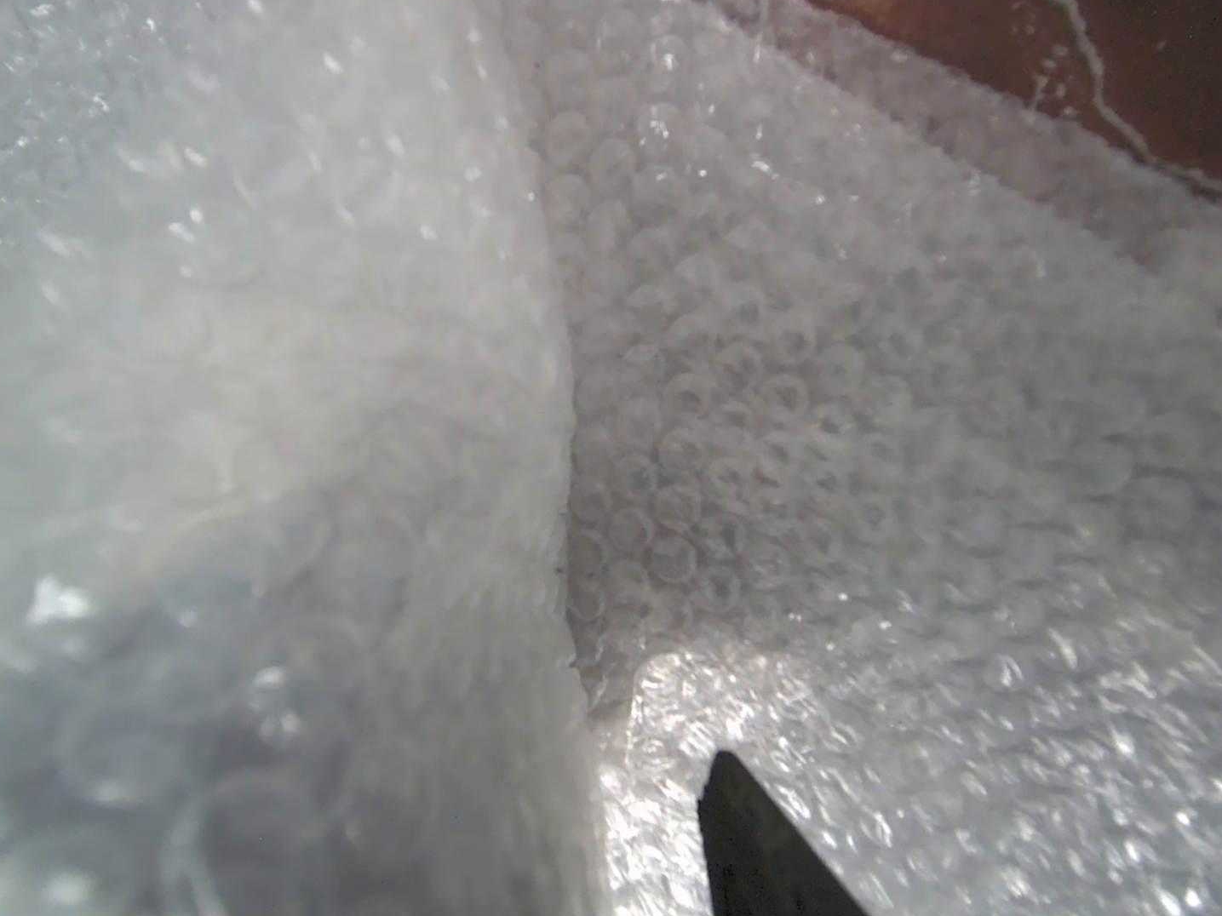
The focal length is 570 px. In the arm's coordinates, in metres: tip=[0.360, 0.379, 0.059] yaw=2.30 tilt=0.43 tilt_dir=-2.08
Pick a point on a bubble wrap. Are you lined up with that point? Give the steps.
Bubble wrap: pixel (990, 581)
Where the gripper would land: (560, 671)
Gap right in the picture ≈ 0.090 m
Gap up in the picture ≈ 0.026 m
Picture right, in the arm's axes = (cos(yaw), sin(yaw)) = (cos(2.30), sin(2.30)) = (-0.666, 0.746)
Picture up, in the arm's axes = (-sin(yaw), cos(yaw)) = (-0.746, -0.666)
Move = gap right · picture right + gap up · picture up = 0.090 · (-0.666, 0.746) + 0.026 · (-0.746, -0.666) = (-0.079, 0.050) m
New position = tip + move = (0.360, 0.379) + (-0.079, 0.050) = (0.281, 0.429) m
Distance to move = √((-0.079)² + 0.050²) = 0.093 m
Lined up (within 0.02 m)? 0.093 ≥ 0.02, so no
